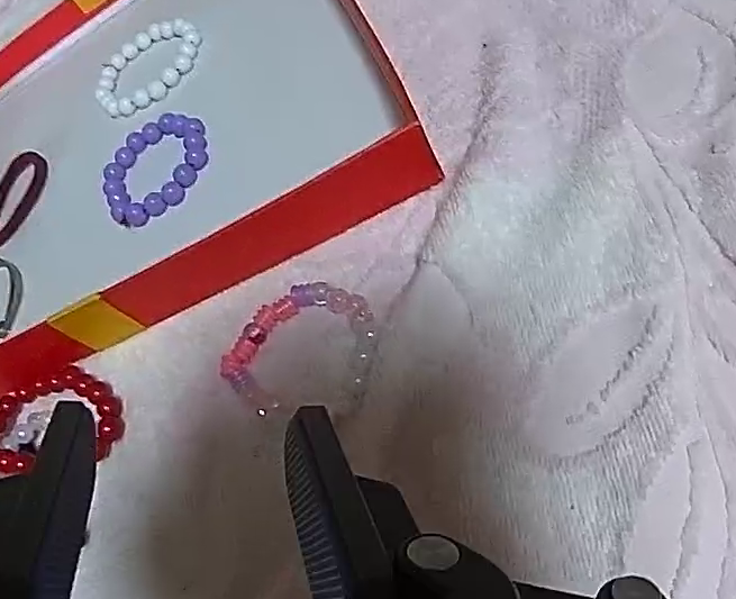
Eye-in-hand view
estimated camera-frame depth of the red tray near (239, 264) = 241 millimetres
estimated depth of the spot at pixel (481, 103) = 251 millimetres
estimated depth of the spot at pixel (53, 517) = 85 millimetres
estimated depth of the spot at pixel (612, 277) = 196 millimetres
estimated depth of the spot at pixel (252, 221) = 225 millimetres
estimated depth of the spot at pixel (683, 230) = 193 millimetres
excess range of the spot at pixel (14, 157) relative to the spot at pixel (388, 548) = 256 millimetres
